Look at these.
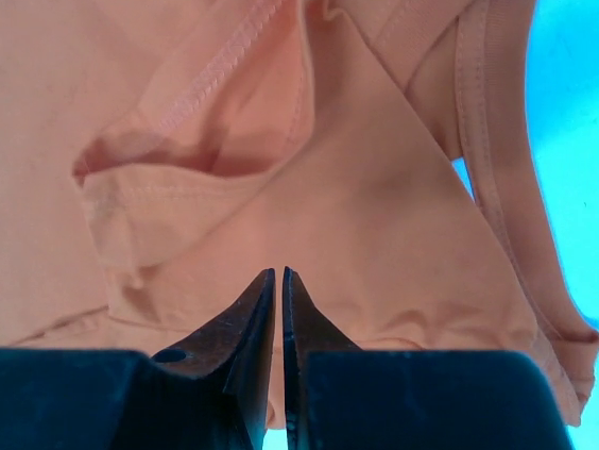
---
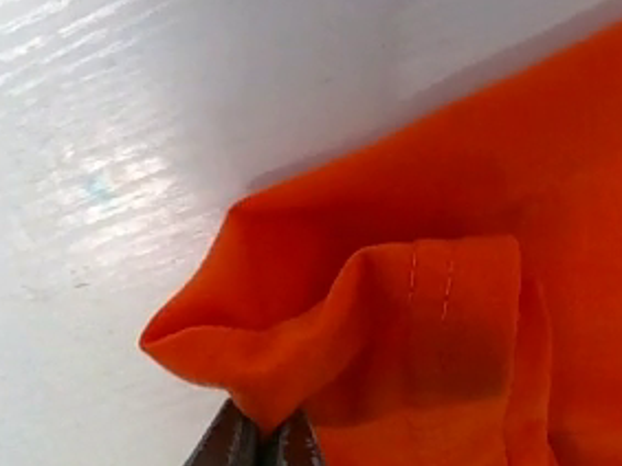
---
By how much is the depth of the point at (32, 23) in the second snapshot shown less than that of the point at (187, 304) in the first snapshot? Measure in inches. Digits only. 2.5
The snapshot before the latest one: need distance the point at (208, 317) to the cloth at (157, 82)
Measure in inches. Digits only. 4.5
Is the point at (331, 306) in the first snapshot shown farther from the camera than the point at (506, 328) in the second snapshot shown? yes
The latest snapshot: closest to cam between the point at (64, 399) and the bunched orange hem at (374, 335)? bunched orange hem at (374, 335)
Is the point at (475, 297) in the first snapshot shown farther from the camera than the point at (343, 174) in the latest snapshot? yes
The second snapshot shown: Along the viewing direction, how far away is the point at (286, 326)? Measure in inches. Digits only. 5.7
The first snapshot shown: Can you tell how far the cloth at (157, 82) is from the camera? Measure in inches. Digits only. 7.0
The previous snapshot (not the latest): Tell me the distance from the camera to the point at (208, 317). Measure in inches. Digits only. 8.3
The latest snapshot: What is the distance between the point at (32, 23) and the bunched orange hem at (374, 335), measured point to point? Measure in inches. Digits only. 3.1
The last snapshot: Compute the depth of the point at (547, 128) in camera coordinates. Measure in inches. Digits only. 6.0
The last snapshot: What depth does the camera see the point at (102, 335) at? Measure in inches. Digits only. 7.0
